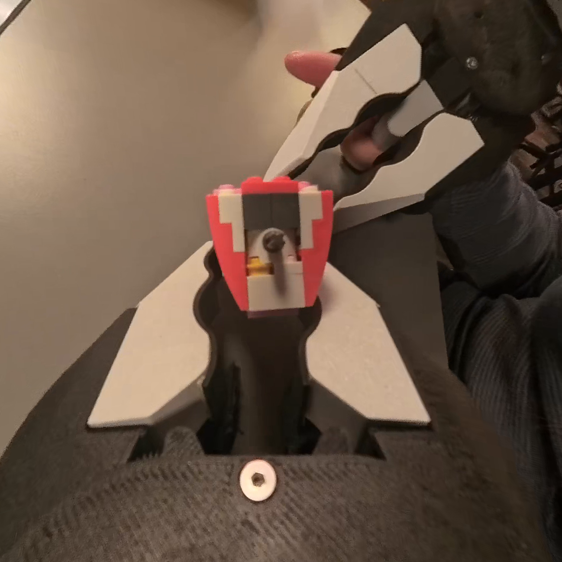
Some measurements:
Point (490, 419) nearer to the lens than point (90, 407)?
no

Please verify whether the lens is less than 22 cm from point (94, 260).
yes

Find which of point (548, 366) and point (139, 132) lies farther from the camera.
point (548, 366)

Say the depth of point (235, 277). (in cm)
8.3 cm

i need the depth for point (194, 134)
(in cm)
17.0 cm

